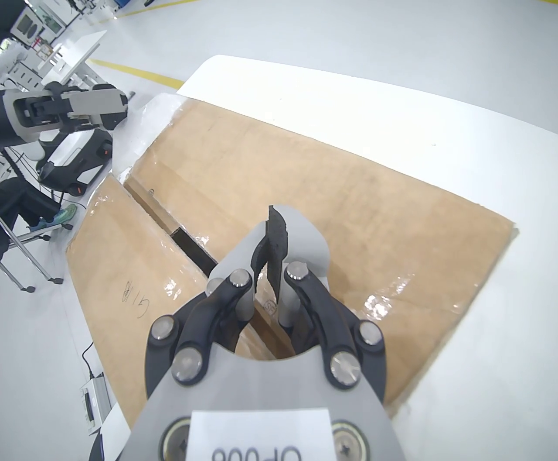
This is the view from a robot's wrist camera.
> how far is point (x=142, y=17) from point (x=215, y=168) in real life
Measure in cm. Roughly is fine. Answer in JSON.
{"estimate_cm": 503}
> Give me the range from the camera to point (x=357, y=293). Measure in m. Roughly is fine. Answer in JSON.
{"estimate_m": 0.10}
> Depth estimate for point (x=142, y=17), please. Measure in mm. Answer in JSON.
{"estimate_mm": 3236}
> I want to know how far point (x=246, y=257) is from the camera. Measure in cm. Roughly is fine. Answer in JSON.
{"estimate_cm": 10}
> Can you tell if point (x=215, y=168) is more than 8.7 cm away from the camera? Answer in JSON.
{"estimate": true}
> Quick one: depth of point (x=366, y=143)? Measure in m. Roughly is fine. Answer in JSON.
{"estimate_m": 0.31}
